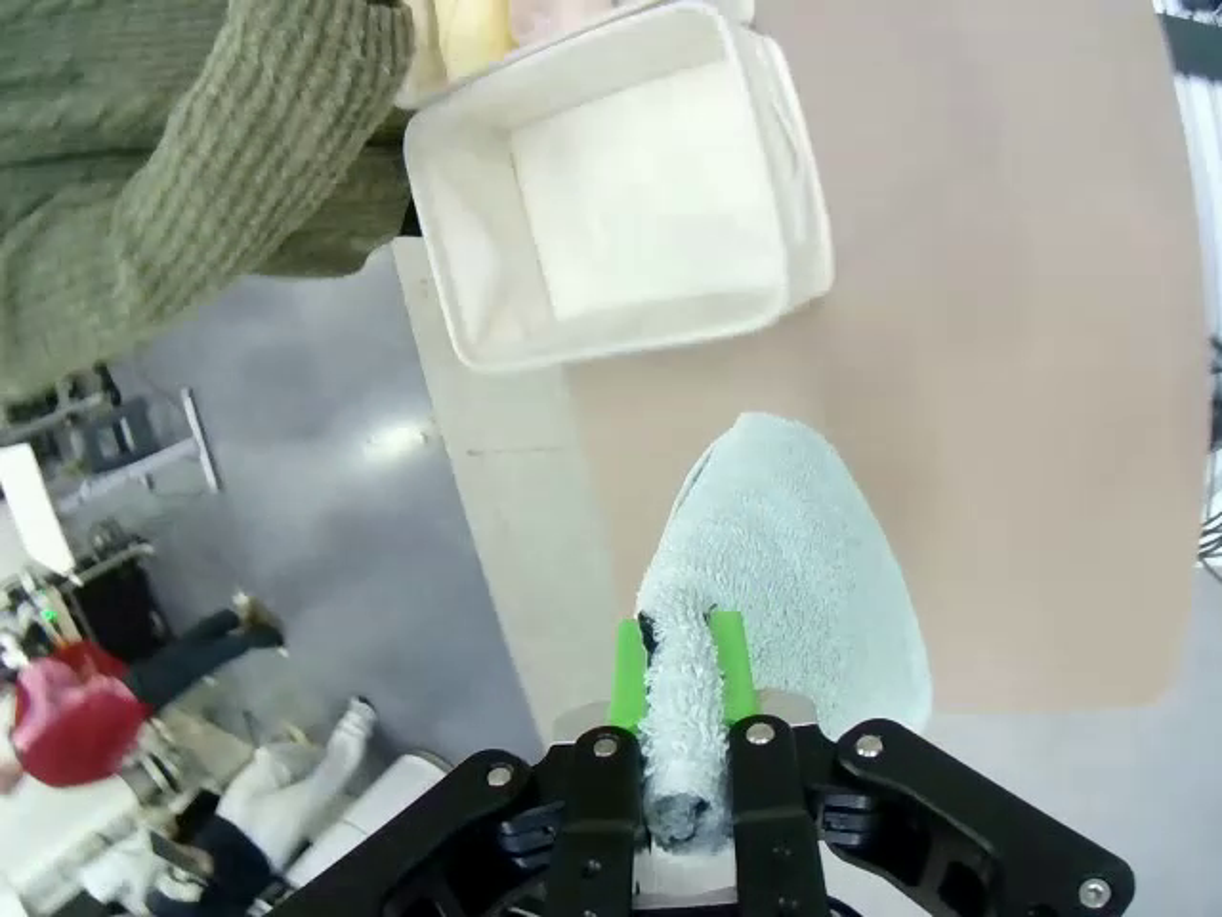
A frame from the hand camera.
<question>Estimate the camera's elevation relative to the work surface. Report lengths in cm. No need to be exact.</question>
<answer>~57 centimetres</answer>
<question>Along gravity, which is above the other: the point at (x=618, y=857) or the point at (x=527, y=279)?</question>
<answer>the point at (x=618, y=857)</answer>
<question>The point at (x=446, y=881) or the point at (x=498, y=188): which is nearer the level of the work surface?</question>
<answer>the point at (x=498, y=188)</answer>
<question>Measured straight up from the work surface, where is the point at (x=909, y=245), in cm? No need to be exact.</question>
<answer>~0 centimetres</answer>
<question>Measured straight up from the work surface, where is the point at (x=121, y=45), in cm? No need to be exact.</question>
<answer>~31 centimetres</answer>
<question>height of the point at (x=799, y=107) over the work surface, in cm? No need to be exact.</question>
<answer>~0 centimetres</answer>
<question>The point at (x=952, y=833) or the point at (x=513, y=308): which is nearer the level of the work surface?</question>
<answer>the point at (x=513, y=308)</answer>
